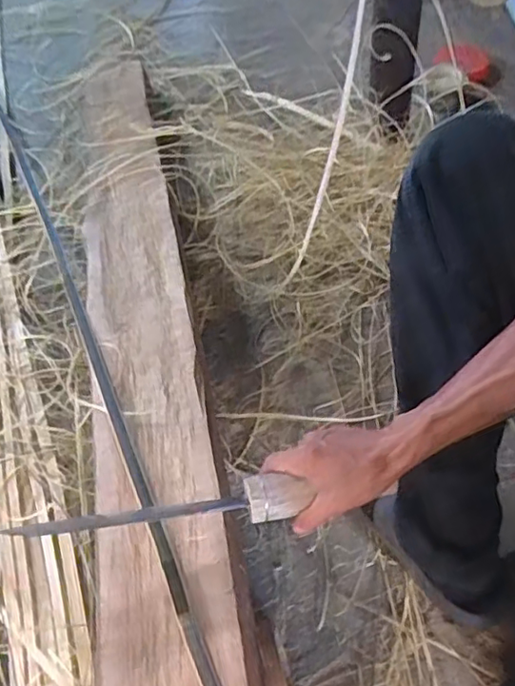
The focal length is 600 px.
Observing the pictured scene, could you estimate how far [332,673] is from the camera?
531mm

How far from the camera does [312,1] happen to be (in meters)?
1.293

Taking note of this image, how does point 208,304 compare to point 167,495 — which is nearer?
point 167,495

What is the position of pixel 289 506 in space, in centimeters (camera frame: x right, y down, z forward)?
(2.7, 13.3, 47.1)

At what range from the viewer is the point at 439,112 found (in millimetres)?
1039

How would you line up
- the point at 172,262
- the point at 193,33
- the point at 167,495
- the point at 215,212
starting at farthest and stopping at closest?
the point at 193,33 → the point at 215,212 → the point at 172,262 → the point at 167,495

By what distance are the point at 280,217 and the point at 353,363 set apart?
27.9cm

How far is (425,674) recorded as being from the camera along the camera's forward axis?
0.514m

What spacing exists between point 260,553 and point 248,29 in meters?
1.016

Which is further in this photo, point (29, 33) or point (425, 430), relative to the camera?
point (29, 33)

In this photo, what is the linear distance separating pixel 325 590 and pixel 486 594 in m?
0.163

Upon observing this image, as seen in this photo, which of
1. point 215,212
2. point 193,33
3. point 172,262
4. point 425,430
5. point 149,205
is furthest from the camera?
point 193,33

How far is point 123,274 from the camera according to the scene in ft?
2.552

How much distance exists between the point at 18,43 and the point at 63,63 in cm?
10.2

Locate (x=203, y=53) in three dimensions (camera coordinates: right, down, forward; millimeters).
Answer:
(-89, -508, 1211)

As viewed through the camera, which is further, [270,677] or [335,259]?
[335,259]

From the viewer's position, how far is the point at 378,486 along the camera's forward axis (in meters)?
0.452

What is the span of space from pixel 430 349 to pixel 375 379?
279 millimetres

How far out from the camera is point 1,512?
2.022 ft

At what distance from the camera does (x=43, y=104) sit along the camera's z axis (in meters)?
1.158

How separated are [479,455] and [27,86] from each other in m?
1.081

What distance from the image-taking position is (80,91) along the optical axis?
1139mm

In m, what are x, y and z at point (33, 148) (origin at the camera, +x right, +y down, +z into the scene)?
(-0.347, -0.295, 1.067)
